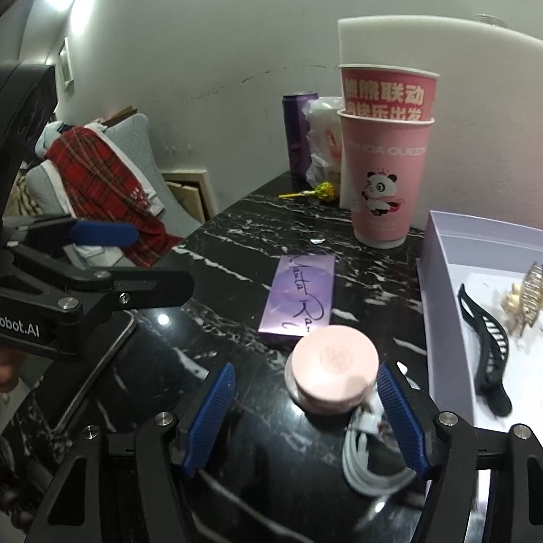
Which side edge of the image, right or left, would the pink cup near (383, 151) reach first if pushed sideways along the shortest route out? right
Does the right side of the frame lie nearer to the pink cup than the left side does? yes
